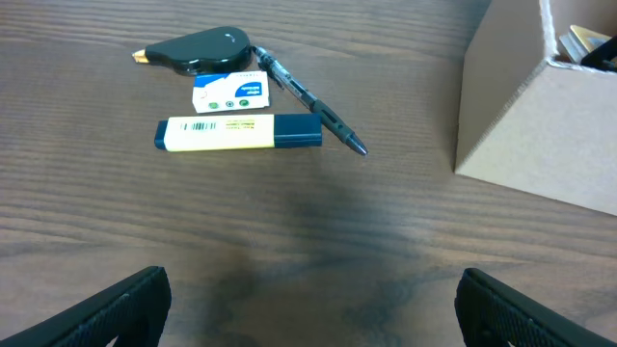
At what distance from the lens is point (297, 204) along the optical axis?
20.5 cm

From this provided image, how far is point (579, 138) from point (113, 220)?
0.271 meters

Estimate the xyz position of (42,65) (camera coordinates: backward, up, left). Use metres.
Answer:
(-0.264, 0.093, 0.229)

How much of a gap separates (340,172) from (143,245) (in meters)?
0.134

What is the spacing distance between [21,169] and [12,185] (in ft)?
0.042

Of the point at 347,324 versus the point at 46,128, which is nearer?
the point at 347,324

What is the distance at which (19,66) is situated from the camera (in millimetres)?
262

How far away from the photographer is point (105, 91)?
0.825ft

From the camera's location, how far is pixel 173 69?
0.265 m

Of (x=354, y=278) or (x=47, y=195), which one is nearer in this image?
(x=354, y=278)

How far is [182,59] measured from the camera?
250 millimetres

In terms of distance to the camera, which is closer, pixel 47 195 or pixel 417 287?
pixel 417 287

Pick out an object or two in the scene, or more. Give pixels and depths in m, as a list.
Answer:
- highlighter (236, 133): 0.215 m

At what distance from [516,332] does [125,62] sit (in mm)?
317

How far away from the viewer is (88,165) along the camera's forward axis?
21.6 centimetres

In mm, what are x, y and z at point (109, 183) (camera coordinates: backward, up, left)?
(-209, -6, 136)

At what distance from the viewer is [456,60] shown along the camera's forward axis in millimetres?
282

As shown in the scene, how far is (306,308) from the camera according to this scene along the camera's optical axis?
0.173 m
